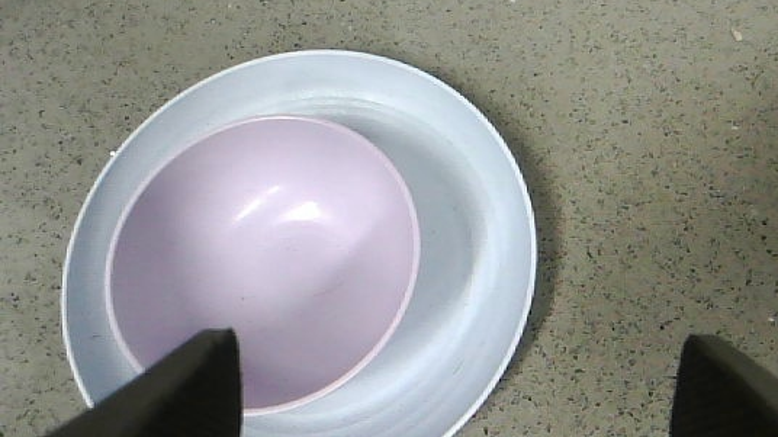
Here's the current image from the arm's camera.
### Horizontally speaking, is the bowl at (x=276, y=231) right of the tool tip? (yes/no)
no

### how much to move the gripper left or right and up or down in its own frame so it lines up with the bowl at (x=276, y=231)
9.1 cm left, then 7.0 cm down.

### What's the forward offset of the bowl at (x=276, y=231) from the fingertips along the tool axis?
23.0 cm forward.

